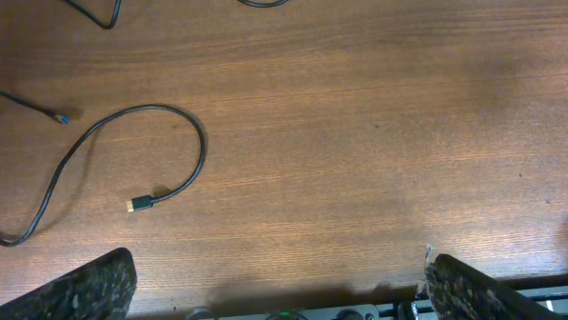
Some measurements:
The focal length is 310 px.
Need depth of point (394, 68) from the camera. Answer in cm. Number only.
40.9

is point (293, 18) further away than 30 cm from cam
yes

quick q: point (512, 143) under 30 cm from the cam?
no

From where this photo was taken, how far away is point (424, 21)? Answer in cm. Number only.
42.2

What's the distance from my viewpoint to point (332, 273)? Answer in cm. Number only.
36.1

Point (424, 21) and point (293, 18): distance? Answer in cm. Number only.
18.2

